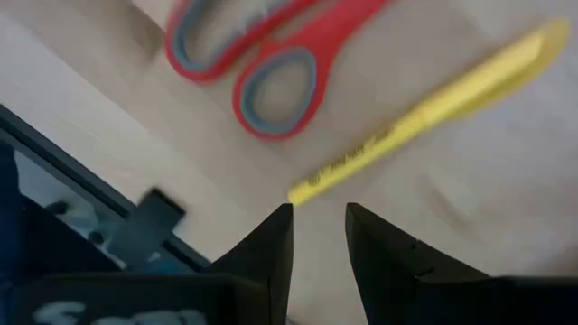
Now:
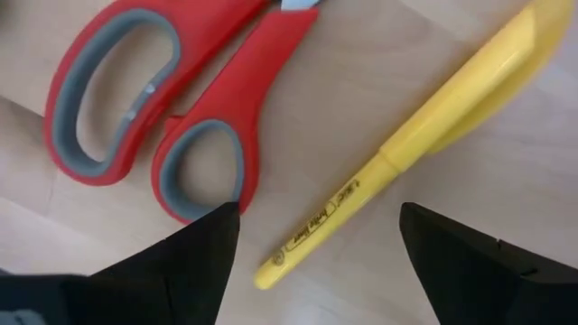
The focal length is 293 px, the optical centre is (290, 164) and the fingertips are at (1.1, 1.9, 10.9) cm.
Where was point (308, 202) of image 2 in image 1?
[349, 140]
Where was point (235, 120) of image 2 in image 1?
[317, 59]
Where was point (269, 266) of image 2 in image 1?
[304, 185]
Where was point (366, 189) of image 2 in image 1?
[398, 135]
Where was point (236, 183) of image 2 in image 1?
[296, 111]
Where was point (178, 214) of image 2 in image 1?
[249, 123]
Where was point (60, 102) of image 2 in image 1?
[191, 3]
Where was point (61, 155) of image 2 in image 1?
[174, 47]
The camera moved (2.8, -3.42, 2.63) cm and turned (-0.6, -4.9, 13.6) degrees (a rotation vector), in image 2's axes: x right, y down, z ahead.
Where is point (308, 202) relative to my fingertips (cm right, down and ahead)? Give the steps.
Same point in image 1: (349, 140)
Lens distortion: small
Without the rotation = (349, 140) rotated by (0.6, 4.9, -13.6) degrees = (368, 120)
Shift in y = 120 − 202 = -82 px
Pixels from centre = 120 − 164 = -44 px
Depth = (focal length × move down − pixels from centre × move ahead) ÷ shift = (293 × (-3.42) − (-44) × 2.63) ÷ (-82) = (-1002.06 − (-115.72)) ÷ (-82) = -886.34 ÷ (-82) = 10.8 cm
Right of the camera = (x − centre x) × depth ÷ focal length = (308 − 290) × 10.8 ÷ 293 = 0.7 cm
Down from the camera = (y − centre y) × depth ÷ focal length = (202 − 164) × 10.8 ÷ 293 = 1.4 cm
Offset = (right, down, depth) − fingertips = (0.7, 1.4, 10.8) − (1.1, 1.9, 10.9) = (-0.4, -0.5, -0.1) cm
Would the fingertips close on that exact spot? yes
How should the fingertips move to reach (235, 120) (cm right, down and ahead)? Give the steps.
Same point in image 1: (317, 59)
Lens distortion: small
Without the rotation = (317, 59) rotated by (0.6, 4.9, -13.6) degrees = (316, 48)
Shift in x = 316 − 235 = 81 px
Pixels from centre = 316 − 290 = 26 px
Depth = (focal length × move right − pixels from centre × move ahead) ÷ shift = (293 × 2.8 − 26 × 2.63) ÷ 81 = (820.4 − 68.38) ÷ 81 = 752.02 ÷ 81 = 9.3 cm
Right of the camera = (x − centre x) × depth ÷ focal length = (235 − 290) × 9.3 ÷ 293 = -1.7 cm
Down from the camera = (y − centre y) × depth ÷ focal length = (120 − 164) × 9.3 ÷ 293 = -1.4 cm
Offset = (right, down, depth) − fingertips = (-1.7, -1.4, 9.3) − (1.1, 1.9, 10.9) = (-2.8, -3.3, -1.6) cm
Would the fingertips close on that exact spot? no
